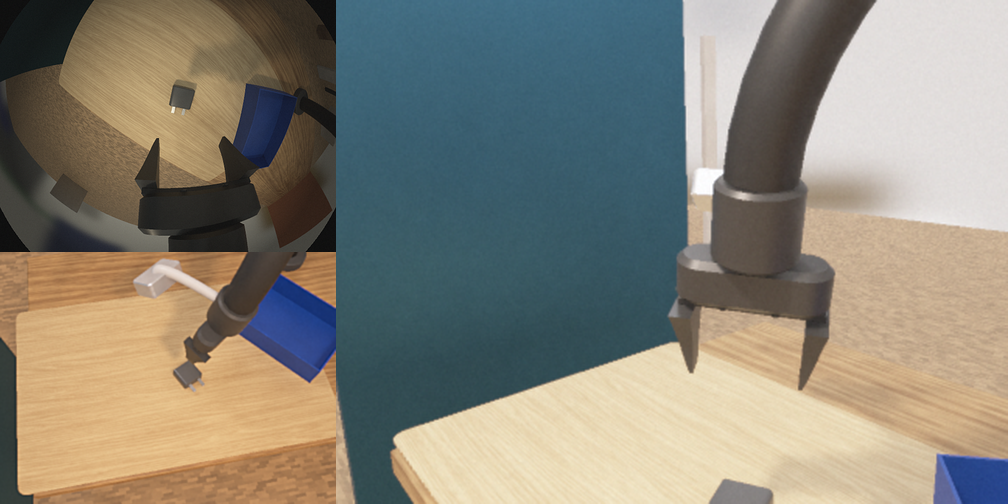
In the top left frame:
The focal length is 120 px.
Question: Give the depth of the charger seen at <181, 98> relative to the camera. Give it in inches. Number only.
Answer: 8.6

Question: which one closer to camera, pixel <93, 165> or the bin seen at <264, 124>?
Answer: bin seen at <264, 124>

Question: Find the depth of pixel <236, 74>. Give it in inches. Number only.
Answer: 8.0

Question: What depth would a depth sensor at the camera report for pixel <78, 136> in inches? Number only.
Answer: 44.2

Question: What depth would a depth sensor at the camera report for pixel <164, 150> in inches? Number only.
Answer: 12.4

Question: Less than 6 in between the lens and pixel <70, 57>?
Answer: No.

Question: In the actual world, the charger seen at <181, 98> is how far from the bin seen at <264, 124> in inches? Number only.
Answer: 10.0

Question: distance camera pixel <190, 1>
Give it in inches. Number only.
Answer: 5.3

